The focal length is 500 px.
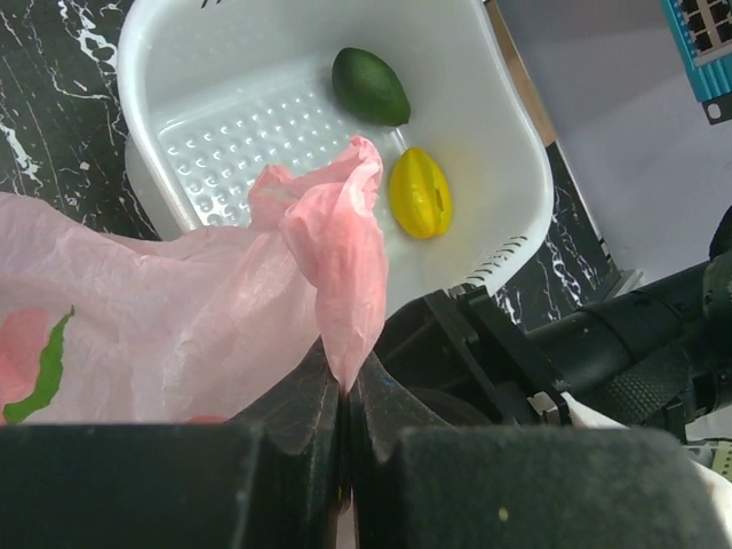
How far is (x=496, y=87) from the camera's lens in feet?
1.54

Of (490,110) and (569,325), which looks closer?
(569,325)

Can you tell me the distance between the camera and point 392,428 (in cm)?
7.5

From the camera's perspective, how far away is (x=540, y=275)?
0.69 meters

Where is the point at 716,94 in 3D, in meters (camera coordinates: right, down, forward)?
(0.255, -0.131, 0.365)

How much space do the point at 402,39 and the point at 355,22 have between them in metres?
0.05

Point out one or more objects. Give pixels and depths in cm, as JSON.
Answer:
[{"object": "yellow fruit", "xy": [420, 192], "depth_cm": 51.8}, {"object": "avocado", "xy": [371, 86], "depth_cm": 49.0}, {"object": "white basket", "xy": [493, 150], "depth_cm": 49.7}]

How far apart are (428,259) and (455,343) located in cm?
35.6

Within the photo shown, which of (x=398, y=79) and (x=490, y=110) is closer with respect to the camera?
(x=490, y=110)

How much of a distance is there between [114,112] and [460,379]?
36.0 cm

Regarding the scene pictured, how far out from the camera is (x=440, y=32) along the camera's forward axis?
0.47 metres

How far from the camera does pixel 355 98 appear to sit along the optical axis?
497mm

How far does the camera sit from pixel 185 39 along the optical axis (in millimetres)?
322

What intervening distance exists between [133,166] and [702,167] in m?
0.72

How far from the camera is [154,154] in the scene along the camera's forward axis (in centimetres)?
26.8

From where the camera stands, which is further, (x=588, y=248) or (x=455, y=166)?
(x=588, y=248)

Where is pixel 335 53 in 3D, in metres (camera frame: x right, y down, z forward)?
(-0.032, -0.231, 0.515)

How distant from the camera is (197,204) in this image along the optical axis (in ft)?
1.38
